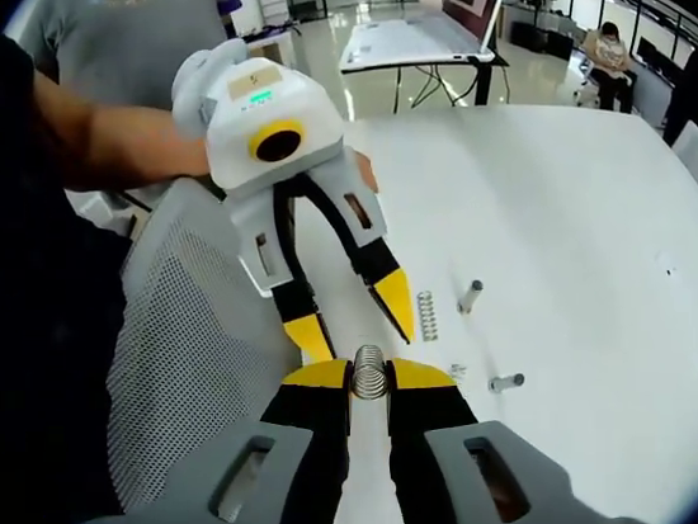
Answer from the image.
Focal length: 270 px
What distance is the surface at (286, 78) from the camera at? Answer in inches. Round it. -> Somewhere near 4 inches.
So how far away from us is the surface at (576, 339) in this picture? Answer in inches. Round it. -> 8 inches.
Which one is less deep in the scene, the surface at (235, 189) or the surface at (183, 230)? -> That's the surface at (235, 189).
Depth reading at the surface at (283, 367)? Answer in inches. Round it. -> About 11 inches from the camera.
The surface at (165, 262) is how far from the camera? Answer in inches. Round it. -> I'd say 7 inches.
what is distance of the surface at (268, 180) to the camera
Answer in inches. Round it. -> It's roughly 6 inches from the lens.
